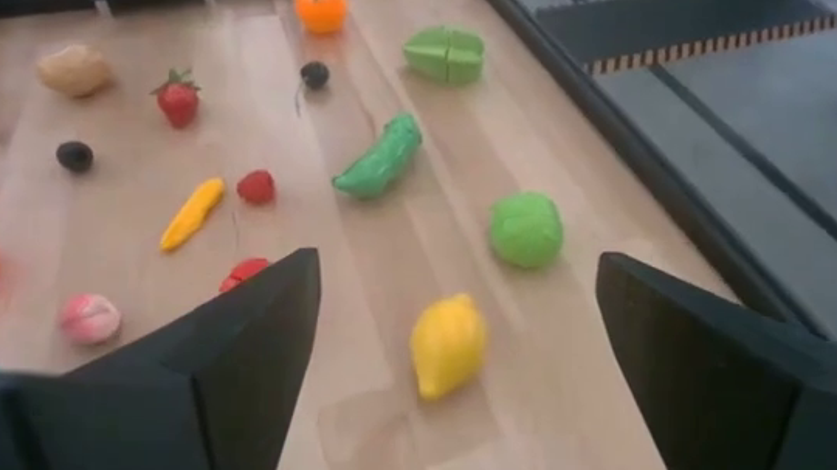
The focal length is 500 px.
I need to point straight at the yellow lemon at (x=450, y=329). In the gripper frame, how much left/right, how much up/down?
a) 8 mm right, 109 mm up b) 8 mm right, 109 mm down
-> b) 8 mm right, 109 mm down
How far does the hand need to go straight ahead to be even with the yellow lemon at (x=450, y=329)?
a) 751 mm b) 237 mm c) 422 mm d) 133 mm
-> d) 133 mm
